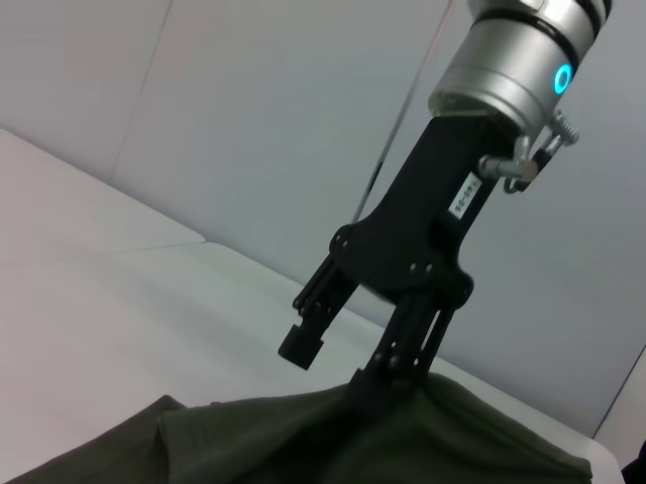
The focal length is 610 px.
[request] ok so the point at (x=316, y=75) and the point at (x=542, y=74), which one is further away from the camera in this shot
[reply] The point at (x=316, y=75).
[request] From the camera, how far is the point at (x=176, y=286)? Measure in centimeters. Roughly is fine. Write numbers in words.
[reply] Sixty-five centimetres.
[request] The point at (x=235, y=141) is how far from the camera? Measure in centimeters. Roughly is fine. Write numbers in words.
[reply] Eighty-seven centimetres.
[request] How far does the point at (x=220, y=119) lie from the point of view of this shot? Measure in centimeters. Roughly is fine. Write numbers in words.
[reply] Eighty-seven centimetres.
